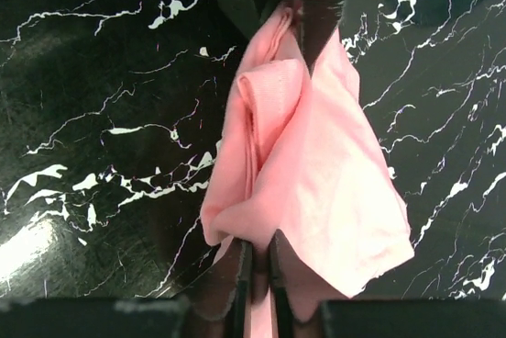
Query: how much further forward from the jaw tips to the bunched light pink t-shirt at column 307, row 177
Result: Still 76 millimeters.
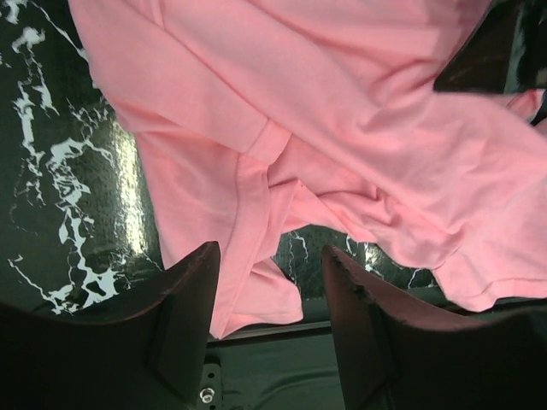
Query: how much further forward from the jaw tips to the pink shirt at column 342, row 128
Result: Still 147 millimeters.
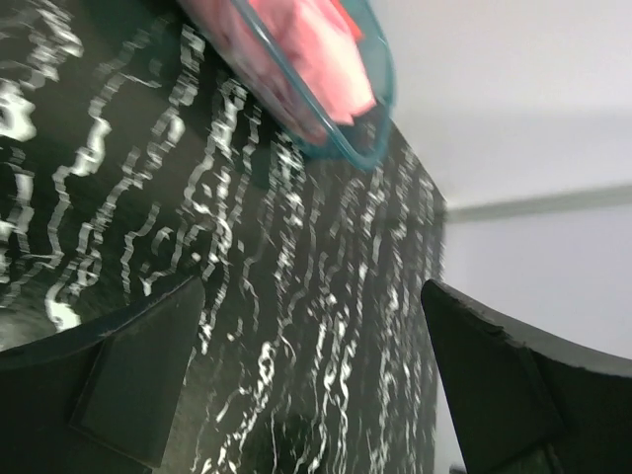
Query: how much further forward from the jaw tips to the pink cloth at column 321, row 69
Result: Still 301 millimeters.
